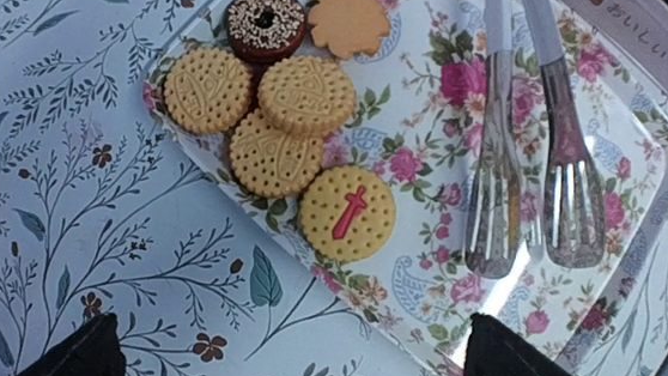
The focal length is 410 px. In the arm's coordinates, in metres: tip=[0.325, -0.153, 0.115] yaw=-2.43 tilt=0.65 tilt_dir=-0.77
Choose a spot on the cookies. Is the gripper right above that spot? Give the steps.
Cookies: at (307, 95)
Going straight down, the gripper lands at: (308, 279)
Gap right in the image ≈ 0.001 m
Gap up in the image ≈ 0.092 m
Image right, in the arm's axes = (cos(yaw), sin(yaw)) = (cos(-2.43), sin(-2.43)) = (-0.757, -0.653)
Image up, in the arm's axes = (-sin(yaw), cos(yaw)) = (0.653, -0.757)
Move = gap right * image right + gap up * image up = 0.001 * (-0.757, -0.653) + 0.092 * (0.653, -0.757) = (0.059, -0.070) m
Goal = tip + move = (0.325, -0.153) + (0.059, -0.070) = (0.384, -0.223) m
Length of the move = sqrt(0.059^2 + (-0.070)^2) = 0.092 m
Lined up (within 0.02 m)? 0.092 >= 0.02, so no
